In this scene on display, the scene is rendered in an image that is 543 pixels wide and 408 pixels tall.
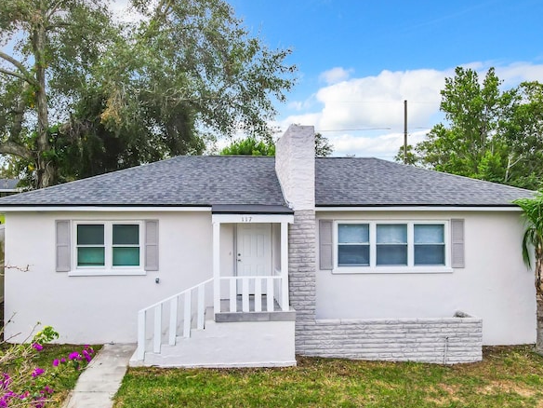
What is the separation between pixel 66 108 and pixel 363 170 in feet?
57.4

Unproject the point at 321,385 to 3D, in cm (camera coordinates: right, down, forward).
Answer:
(87, 319, 659)

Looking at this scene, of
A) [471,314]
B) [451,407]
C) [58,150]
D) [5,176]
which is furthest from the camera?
[5,176]

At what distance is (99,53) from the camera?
66.0ft

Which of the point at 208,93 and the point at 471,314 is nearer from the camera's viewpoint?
the point at 471,314

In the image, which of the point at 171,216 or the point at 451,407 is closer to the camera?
the point at 451,407

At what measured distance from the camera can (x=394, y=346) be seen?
26.0 feet

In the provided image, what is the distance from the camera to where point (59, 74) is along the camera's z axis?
1972cm

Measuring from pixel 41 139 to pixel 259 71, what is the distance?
38.8ft

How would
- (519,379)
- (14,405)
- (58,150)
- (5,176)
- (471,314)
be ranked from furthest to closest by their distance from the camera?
(5,176) > (58,150) > (471,314) > (519,379) > (14,405)

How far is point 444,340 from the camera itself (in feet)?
26.0

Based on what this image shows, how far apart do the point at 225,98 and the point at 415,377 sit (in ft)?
54.7

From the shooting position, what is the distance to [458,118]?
2292cm

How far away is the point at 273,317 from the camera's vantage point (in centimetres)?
738

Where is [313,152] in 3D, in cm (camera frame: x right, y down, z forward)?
(92, -113, 810)

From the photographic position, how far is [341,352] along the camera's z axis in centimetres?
793

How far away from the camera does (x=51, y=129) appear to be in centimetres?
1830

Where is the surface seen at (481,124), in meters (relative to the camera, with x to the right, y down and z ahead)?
(12.77, -4.85, 22.65)

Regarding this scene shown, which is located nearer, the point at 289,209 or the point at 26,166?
the point at 289,209

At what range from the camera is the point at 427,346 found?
7912 mm

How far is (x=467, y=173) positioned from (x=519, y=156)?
4.18 m

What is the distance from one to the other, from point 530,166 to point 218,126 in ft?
60.9

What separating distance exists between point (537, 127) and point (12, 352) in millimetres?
27201
